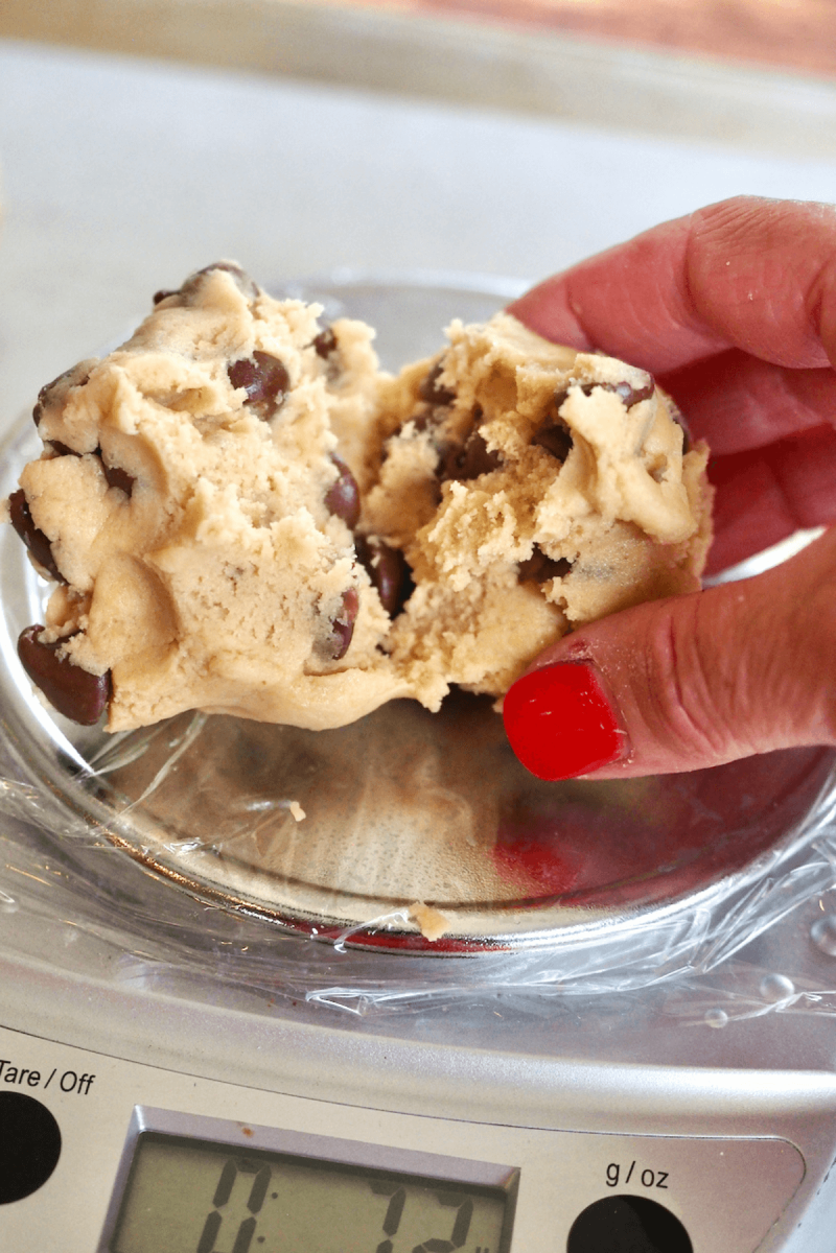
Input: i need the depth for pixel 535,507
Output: 181 mm
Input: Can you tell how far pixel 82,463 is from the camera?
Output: 173 mm
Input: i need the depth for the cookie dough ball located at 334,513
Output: 187 mm
